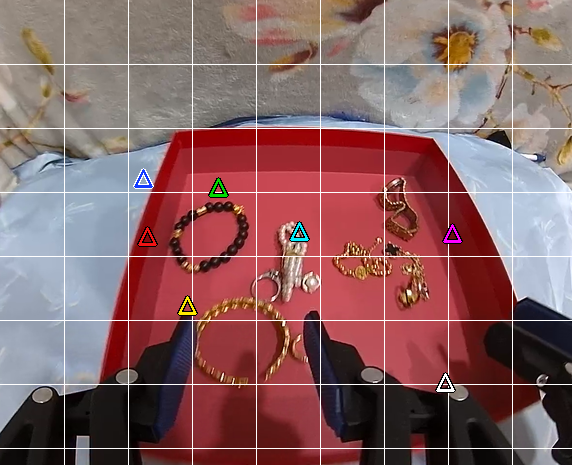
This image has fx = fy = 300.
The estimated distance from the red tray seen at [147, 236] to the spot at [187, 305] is 54 millimetres.
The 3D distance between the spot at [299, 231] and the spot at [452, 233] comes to 133 millimetres.
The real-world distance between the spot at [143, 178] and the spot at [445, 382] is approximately 318 millimetres.
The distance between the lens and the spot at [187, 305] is 188 millimetres.
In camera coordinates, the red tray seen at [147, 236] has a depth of 178 millimetres.
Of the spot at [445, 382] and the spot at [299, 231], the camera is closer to the spot at [445, 382].
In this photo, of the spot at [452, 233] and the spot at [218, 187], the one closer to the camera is the spot at [452, 233].
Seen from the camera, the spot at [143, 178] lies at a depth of 274 millimetres.
